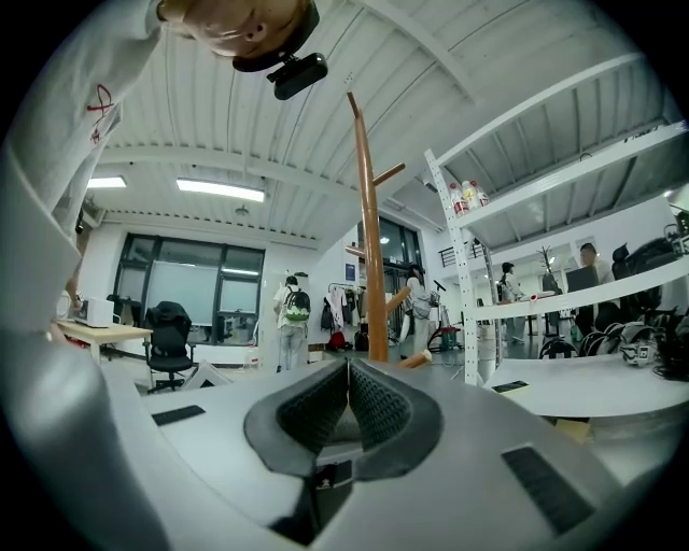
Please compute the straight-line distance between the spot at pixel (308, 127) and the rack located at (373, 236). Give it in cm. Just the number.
187.4
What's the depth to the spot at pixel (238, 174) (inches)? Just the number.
71.0
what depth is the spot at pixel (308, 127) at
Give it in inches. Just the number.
51.8
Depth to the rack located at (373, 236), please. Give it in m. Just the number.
0.282
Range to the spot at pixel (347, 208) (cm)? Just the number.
260.4
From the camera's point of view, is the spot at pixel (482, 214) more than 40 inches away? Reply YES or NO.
NO
